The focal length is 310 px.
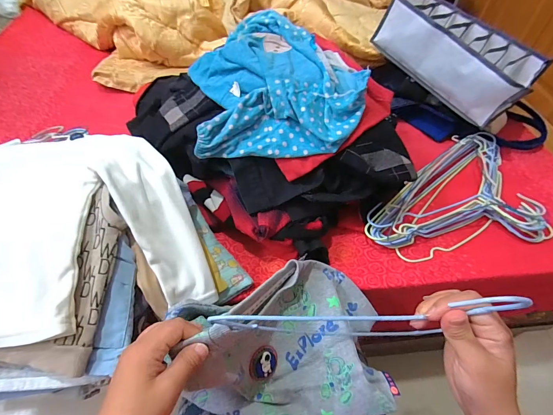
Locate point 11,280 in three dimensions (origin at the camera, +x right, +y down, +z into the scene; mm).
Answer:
(-303, 84, 349)

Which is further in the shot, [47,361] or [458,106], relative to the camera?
[458,106]

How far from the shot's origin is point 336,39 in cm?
83.9

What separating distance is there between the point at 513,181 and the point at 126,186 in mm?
783

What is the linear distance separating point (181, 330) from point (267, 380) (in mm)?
192

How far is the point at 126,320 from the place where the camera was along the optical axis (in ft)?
1.219

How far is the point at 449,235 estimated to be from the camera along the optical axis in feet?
1.918

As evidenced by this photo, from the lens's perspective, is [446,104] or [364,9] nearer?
[446,104]

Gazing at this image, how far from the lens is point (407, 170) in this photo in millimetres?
491

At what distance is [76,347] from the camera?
1.093ft

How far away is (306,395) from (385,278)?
22.6 cm

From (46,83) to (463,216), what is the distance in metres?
1.097

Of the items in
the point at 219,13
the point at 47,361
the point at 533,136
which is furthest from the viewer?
the point at 219,13

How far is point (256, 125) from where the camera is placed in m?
0.508

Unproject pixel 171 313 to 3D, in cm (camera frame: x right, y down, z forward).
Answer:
(-13.4, 13.5, 38.5)

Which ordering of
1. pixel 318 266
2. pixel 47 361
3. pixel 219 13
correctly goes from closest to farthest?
1. pixel 47 361
2. pixel 318 266
3. pixel 219 13

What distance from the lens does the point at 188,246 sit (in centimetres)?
42.8

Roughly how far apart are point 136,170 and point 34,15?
121.4 cm

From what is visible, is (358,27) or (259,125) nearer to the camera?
(259,125)

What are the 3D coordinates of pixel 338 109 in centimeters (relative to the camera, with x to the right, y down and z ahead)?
(9.9, -15.6, 50.5)

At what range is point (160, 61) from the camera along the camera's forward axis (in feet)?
2.950

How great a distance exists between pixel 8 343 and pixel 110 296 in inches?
4.30

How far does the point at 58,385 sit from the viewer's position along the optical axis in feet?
1.168
